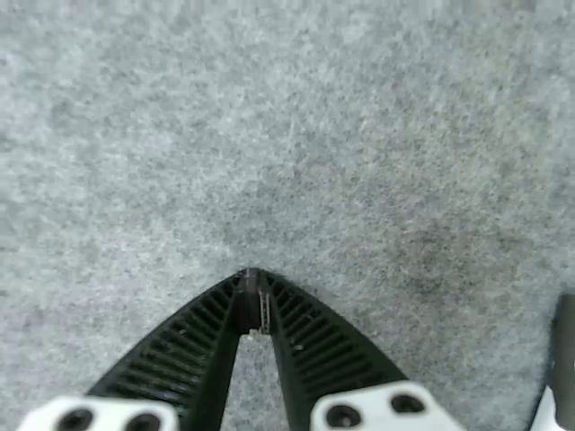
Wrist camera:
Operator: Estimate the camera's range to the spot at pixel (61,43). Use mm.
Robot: 99 millimeters.
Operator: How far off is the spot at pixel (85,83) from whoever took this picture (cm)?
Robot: 10.2 centimeters.
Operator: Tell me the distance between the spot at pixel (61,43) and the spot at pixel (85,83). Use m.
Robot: 0.010 meters.
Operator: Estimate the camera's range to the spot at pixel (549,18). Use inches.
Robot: 4.1 inches.
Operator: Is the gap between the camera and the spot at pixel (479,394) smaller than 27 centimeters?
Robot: Yes.
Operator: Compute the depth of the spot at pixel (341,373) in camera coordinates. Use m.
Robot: 0.083 meters.
